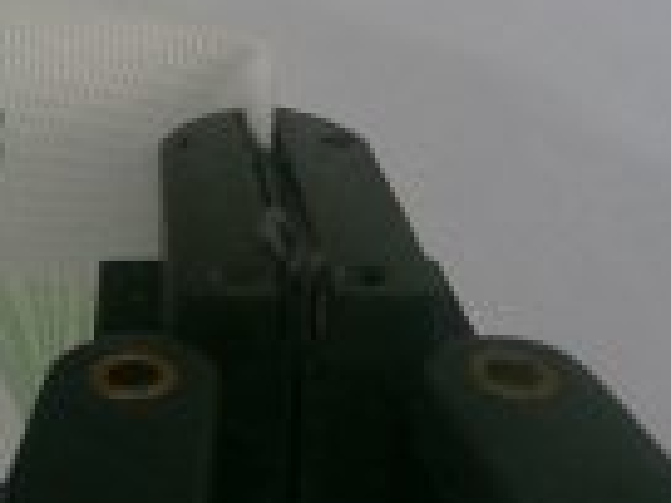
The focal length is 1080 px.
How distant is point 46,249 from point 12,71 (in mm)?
21

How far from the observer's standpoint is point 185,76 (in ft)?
0.391

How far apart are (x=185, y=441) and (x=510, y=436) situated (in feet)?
0.064

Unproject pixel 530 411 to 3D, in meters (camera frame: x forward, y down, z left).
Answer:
(0.071, 0.010, -0.012)

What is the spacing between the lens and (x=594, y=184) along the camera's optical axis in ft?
0.509

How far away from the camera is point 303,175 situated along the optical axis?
9.5 centimetres

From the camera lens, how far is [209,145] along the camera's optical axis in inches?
4.05

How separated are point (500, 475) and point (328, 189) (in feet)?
0.114

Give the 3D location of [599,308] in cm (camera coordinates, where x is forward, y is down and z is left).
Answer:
(14.9, 0.7, -3.4)

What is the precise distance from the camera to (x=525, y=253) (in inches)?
5.98

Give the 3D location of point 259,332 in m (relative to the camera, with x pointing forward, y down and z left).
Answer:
(0.079, 0.006, 0.006)

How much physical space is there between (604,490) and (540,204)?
0.306 ft

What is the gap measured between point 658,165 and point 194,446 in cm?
10.7

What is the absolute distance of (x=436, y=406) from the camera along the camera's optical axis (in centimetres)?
7.1

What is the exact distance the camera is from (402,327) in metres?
0.079

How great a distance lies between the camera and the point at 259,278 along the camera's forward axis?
81 millimetres

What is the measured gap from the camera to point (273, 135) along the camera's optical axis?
0.368ft

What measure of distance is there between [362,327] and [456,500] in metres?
0.016
